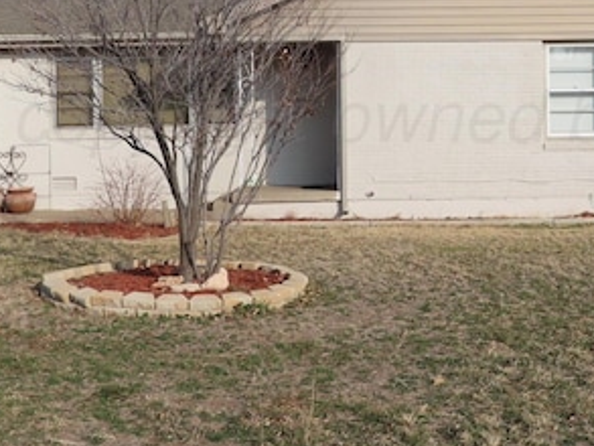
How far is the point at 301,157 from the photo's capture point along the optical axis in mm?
14085

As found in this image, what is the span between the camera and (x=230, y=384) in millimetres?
5323

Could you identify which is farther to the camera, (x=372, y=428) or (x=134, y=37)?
(x=134, y=37)

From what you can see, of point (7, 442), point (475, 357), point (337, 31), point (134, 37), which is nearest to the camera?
point (7, 442)

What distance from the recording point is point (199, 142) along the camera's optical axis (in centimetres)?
737

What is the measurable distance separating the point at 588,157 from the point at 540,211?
112cm

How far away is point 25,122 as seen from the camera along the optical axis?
13574mm

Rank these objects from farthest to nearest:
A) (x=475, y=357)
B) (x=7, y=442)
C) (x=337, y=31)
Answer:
(x=337, y=31), (x=475, y=357), (x=7, y=442)

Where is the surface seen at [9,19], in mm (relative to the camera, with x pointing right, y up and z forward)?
(-4729, 3343, 13413)

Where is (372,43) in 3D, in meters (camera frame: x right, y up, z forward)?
(1.12, 2.68, 12.25)

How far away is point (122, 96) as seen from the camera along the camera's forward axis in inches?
304

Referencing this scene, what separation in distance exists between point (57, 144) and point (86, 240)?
3.32m

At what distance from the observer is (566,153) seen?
12.6m

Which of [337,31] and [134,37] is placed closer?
[134,37]

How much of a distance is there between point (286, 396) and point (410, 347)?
1320 mm

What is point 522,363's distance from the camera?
567 cm

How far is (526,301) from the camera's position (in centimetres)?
738

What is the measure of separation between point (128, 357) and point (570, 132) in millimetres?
9023

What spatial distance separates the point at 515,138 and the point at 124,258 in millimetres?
6299

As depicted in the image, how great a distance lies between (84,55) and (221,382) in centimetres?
378

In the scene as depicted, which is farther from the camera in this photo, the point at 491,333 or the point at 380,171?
the point at 380,171

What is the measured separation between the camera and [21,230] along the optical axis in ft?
38.5

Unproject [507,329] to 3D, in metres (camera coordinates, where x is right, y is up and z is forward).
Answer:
(1.60, -0.79, 6.49)
